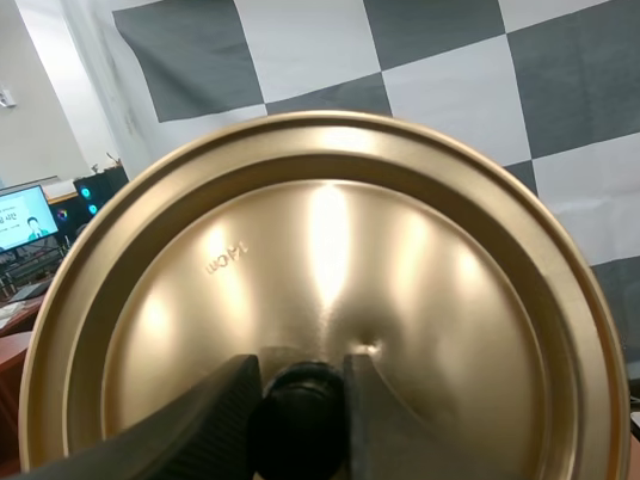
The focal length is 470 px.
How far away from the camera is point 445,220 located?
151 millimetres

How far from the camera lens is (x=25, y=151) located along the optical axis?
13.593ft

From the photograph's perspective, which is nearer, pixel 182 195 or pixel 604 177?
pixel 182 195

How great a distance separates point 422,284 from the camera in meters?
0.147

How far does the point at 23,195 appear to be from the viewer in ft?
12.507

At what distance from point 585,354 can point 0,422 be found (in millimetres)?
2412

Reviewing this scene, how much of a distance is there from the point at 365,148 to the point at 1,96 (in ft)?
15.832

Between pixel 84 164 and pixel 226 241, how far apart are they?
4472mm

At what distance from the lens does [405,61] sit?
1.967 ft

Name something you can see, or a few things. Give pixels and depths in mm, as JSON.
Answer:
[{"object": "black knob", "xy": [296, 442], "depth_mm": 112}]

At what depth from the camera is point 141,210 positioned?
0.510ft

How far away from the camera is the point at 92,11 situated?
61.4cm

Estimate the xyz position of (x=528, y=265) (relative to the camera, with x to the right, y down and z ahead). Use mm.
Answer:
(65, 8, 139)

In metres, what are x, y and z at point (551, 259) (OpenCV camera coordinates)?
(0.071, 0.006, 0.137)

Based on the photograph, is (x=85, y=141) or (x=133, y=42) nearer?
(x=133, y=42)

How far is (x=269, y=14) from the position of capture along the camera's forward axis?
0.610 metres

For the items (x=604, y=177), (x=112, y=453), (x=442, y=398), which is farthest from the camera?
(x=604, y=177)

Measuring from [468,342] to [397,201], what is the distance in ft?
0.168
